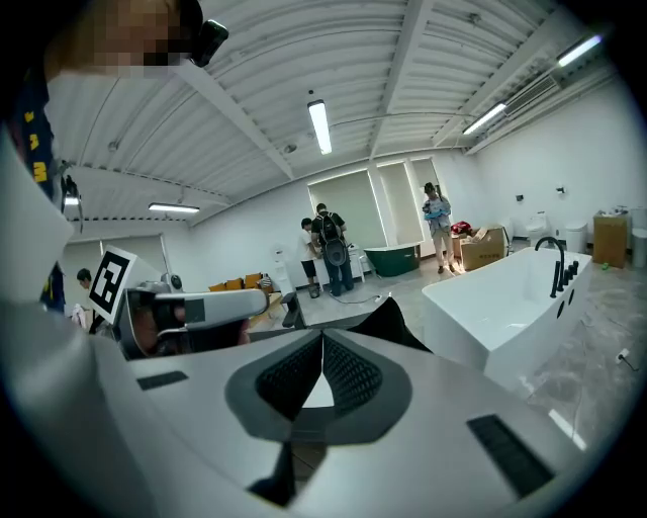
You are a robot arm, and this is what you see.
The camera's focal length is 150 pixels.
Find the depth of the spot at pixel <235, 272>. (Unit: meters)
~4.034 meters
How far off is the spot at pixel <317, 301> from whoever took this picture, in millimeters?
~2874 millimeters
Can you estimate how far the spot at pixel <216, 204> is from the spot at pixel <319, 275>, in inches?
~140.3 inches
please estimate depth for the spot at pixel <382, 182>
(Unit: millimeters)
~3511 millimeters
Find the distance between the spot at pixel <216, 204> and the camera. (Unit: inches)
~147.4 inches
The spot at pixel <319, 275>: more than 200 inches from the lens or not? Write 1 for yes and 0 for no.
0
